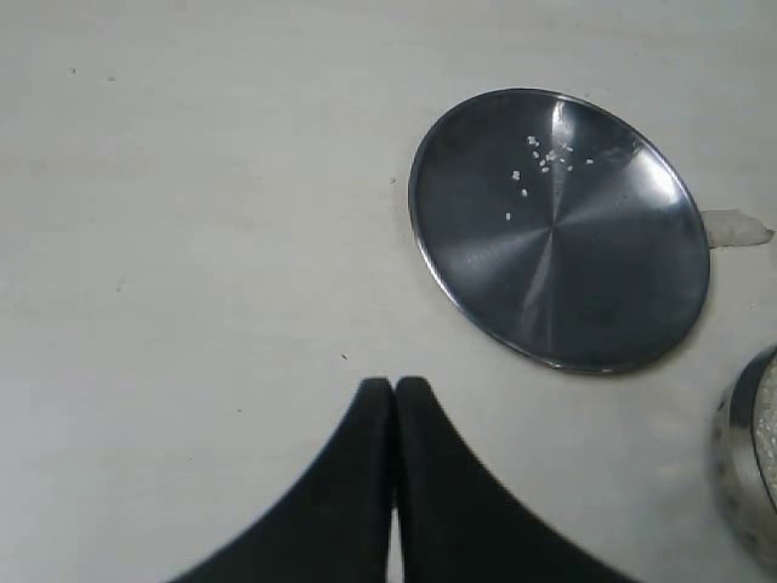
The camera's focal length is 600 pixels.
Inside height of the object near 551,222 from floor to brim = 0.013m
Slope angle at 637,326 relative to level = 8 degrees
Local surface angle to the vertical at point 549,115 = 70 degrees
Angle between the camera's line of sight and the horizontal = 63 degrees
